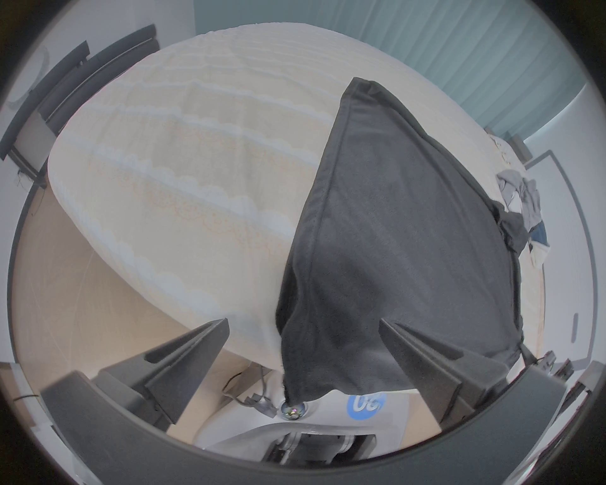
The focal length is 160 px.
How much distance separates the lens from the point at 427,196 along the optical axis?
0.169m

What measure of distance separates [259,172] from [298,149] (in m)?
0.049

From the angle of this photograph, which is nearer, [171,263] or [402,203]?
[171,263]

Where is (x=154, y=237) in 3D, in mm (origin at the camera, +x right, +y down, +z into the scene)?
(-118, -5, 104)

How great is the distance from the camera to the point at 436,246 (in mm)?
151

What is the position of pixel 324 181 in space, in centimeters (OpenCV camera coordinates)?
(2.0, -5.5, 14.1)

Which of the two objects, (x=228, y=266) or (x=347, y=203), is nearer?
(x=228, y=266)

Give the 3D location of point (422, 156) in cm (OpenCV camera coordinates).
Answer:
(17.9, -13.0, 19.3)

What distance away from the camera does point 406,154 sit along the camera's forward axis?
18.3 cm

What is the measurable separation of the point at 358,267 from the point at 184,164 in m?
0.179

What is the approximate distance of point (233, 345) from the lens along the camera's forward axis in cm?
10.5

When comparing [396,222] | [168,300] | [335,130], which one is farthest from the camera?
[335,130]

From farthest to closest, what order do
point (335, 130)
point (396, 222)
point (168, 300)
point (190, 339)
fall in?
point (335, 130) → point (396, 222) → point (168, 300) → point (190, 339)

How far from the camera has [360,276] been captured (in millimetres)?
123

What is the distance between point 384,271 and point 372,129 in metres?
0.187

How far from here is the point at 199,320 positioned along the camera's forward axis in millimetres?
104

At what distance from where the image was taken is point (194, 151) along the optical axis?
0.420 ft

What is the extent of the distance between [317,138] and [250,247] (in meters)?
0.137

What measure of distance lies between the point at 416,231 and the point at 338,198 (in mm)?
92

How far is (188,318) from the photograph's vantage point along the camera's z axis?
0.106 meters

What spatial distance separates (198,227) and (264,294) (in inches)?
2.82

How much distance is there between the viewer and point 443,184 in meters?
0.188

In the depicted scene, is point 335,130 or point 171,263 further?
point 335,130
